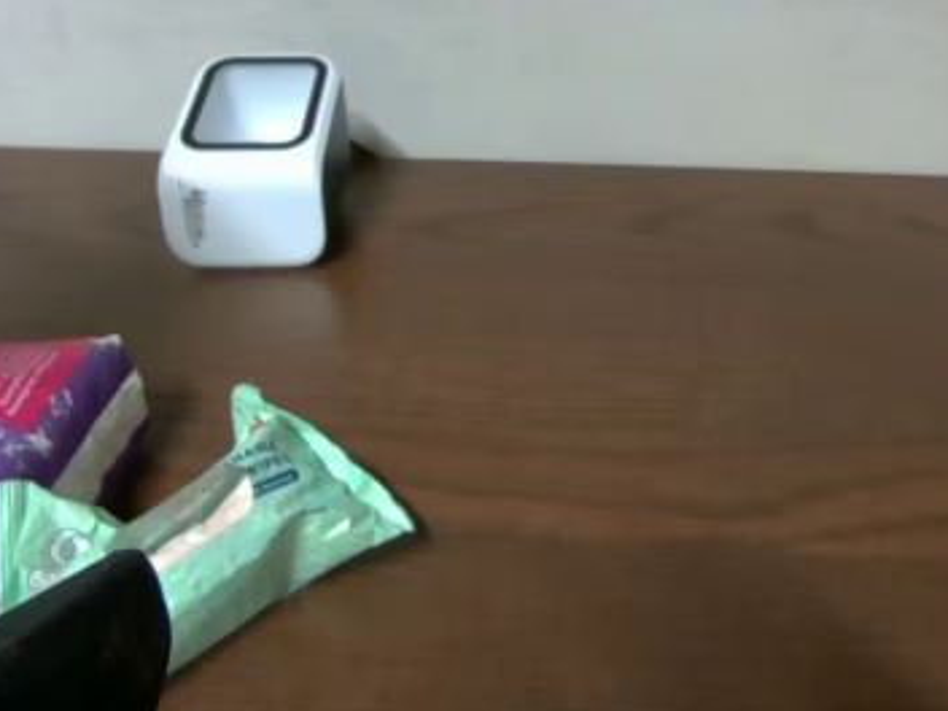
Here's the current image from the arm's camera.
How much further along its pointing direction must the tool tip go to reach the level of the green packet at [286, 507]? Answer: about 15.2 centimetres
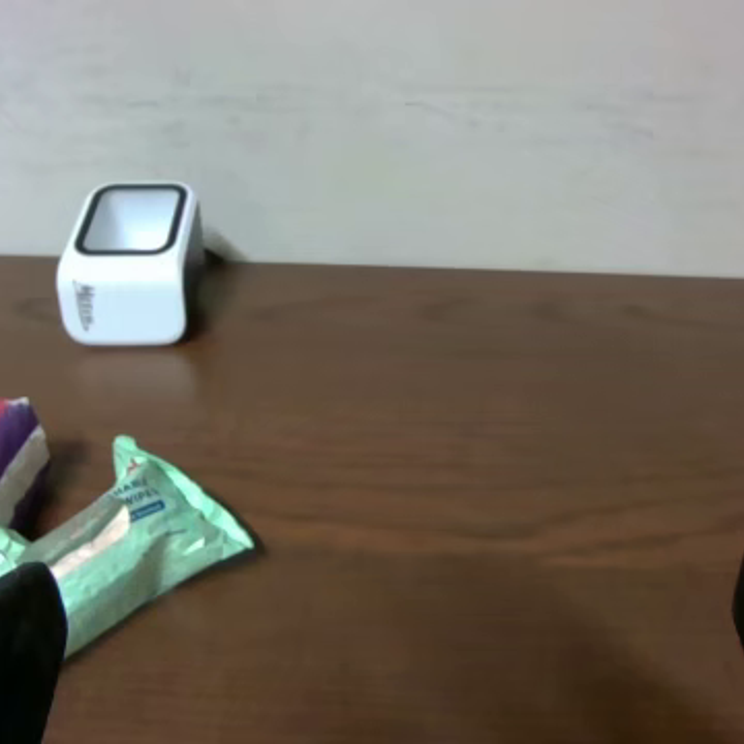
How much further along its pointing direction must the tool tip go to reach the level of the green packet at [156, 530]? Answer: about 15.2 centimetres
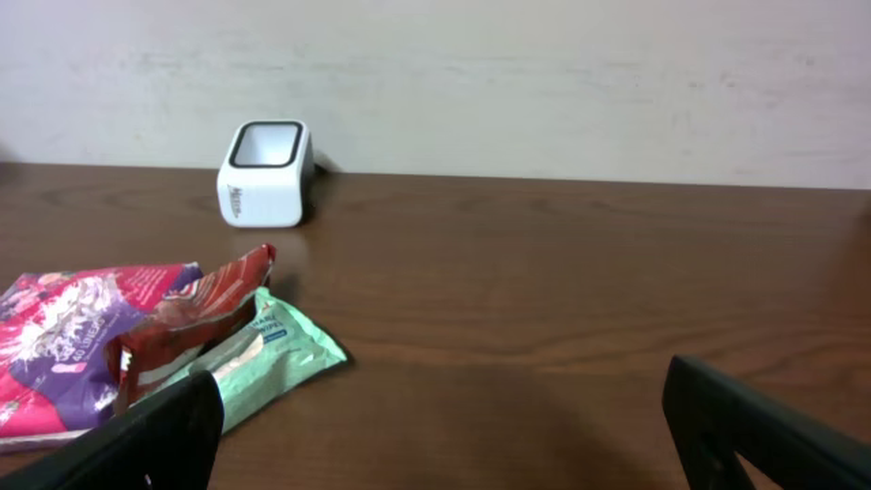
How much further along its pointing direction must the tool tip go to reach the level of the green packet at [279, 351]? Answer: about 15.0 centimetres
